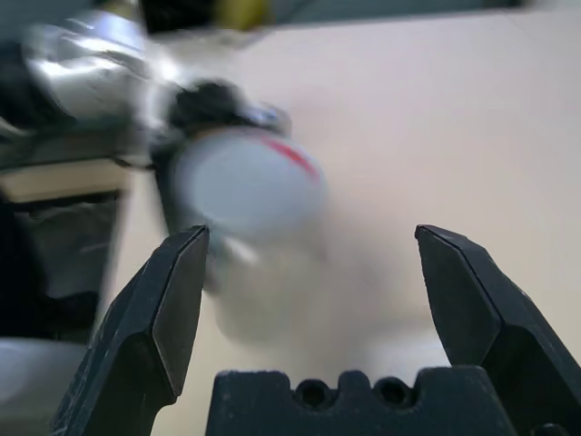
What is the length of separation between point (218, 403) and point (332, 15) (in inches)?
29.13

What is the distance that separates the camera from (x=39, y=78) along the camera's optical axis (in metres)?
0.229

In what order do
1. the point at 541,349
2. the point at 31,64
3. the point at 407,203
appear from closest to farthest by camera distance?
the point at 541,349
the point at 31,64
the point at 407,203

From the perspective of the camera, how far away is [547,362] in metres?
0.068

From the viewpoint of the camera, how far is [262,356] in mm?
247

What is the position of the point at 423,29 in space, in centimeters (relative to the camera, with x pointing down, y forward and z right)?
(-32.2, 60.7, 23.5)

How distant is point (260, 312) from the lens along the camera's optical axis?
270 mm

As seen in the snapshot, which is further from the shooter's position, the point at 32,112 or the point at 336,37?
the point at 336,37

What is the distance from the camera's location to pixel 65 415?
0.200ft

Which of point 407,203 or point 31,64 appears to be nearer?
point 31,64

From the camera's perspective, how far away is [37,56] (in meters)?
0.227

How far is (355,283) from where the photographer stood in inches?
11.09

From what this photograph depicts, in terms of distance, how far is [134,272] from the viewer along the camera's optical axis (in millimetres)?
298

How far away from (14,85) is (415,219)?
32.0 cm

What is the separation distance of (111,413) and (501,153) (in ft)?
1.370

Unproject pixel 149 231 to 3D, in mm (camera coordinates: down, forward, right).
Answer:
(13, 327, -125)

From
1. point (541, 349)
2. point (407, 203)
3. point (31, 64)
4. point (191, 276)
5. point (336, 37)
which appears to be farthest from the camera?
point (336, 37)

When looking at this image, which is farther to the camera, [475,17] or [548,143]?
[475,17]

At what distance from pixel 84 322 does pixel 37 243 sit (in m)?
0.400

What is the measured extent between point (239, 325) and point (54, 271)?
1053mm

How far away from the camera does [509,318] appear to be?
0.248 ft

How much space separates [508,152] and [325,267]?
0.247m

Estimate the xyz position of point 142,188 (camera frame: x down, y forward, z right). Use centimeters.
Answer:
(-3.0, 36.6, -14.8)
